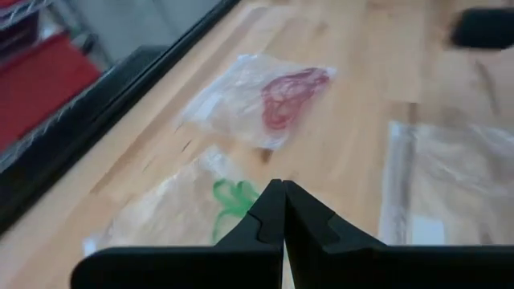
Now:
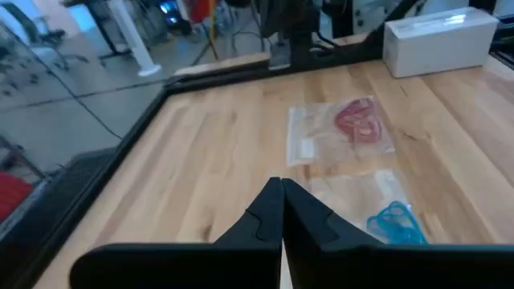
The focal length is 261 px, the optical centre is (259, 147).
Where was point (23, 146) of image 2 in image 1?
[100, 37]
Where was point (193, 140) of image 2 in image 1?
[267, 44]
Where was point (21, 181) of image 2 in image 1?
[93, 68]
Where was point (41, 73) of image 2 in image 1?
out of view
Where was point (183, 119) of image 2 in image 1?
[259, 20]
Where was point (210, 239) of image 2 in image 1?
[270, 160]
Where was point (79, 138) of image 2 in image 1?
[147, 39]
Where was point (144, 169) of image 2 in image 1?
[206, 67]
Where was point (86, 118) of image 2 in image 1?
[156, 20]
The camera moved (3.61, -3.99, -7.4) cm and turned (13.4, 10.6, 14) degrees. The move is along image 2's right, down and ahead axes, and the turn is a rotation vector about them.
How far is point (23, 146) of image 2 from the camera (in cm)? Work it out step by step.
Match in image 1: (100, 37)
Lens distortion: small
Corrected for the turn = (100, 37) rotated by (-13.4, -10.6, -14) degrees = (19, 143)
Disparity in x = 19 - 23 = -4 px, too small to triangulate
Depth ≈ 255.8 cm
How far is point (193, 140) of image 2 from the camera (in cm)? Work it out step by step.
Match in image 1: (267, 44)
Lens distortion: small
Corrected for the turn = (267, 44) rotated by (-13.4, -10.6, -14) degrees = (203, 115)
Disparity in y = 115 - 140 = -25 px
Pixels from centre = 115 - 147 = -32 px
Depth = (focal length · move down - pixels from centre · move ahead) / disparity = (261 · (-3.99) - (-32) · (-7.4)) / (-25) = (-1041.39 - 236.8) / (-25) = -1278.19 / (-25) = 51.1 cm
